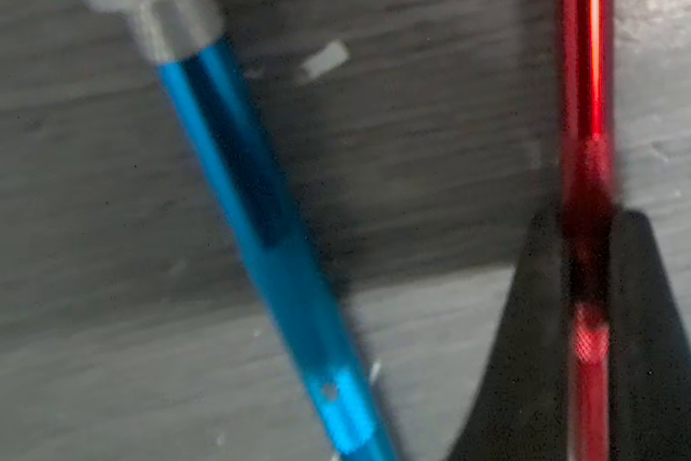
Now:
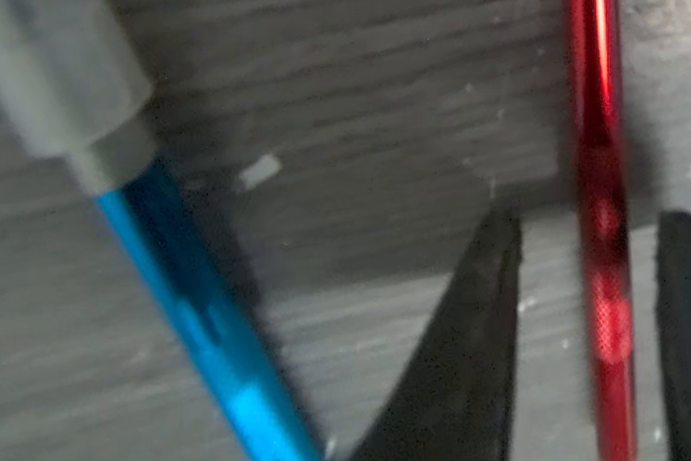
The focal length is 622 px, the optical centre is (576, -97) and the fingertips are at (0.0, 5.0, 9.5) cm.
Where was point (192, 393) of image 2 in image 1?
[234, 309]
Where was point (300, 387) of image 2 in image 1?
[350, 303]
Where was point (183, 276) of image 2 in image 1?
[244, 165]
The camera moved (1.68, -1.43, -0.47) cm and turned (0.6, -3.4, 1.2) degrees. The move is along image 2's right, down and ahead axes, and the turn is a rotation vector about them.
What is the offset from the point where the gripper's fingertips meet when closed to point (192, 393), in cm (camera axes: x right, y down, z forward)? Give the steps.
Same point in image 1: (234, 309)
Lens distortion: small
Without the rotation = (234, 309) rotated by (-0.6, 3.4, -1.2) degrees = (287, 313)
Parallax in x = 287 - 192 = 95 px
Pixels from centre = 287 - 576 = -289 px
Depth = (focal length * move right - pixels from centre * move ahead) / parallax = (622 * 1.68 - (-289) * (-0.47)) / 95 = (1044.96 - 135.83) / 95 = 909.13 / 95 = 9.6 cm
Right of the camera: about -5.9 cm
Down from the camera: about 7.2 cm
From the fingertips = (right, down, depth) - fingertips = (-5.9, 7.2, 9.6) - (0.0, 5.0, 9.5) = (-5.9, 2.2, 0.1) cm
Between the fingers? no
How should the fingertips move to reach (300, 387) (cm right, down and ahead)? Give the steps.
Same point in image 1: (350, 303)
Lens distortion: small
Without the rotation = (350, 303) rotated by (-0.6, 3.4, -1.2) degrees = (398, 309)
Parallax in x = 398 - 300 = 98 px
Pixels from centre = 398 - 576 = -178 px
Depth = (focal length * move right - pixels from centre * move ahead) / parallax = (622 * 1.68 - (-178) * (-0.47)) / 98 = (1044.96 - 83.66) / 98 = 961.3 / 98 = 9.8 cm
Right of the camera: about -4.4 cm
Down from the camera: about 7.1 cm
From the fingertips = (right, down, depth) - fingertips = (-4.4, 7.1, 9.8) - (0.0, 5.0, 9.5) = (-4.4, 2.1, 0.3) cm
Between the fingers? no
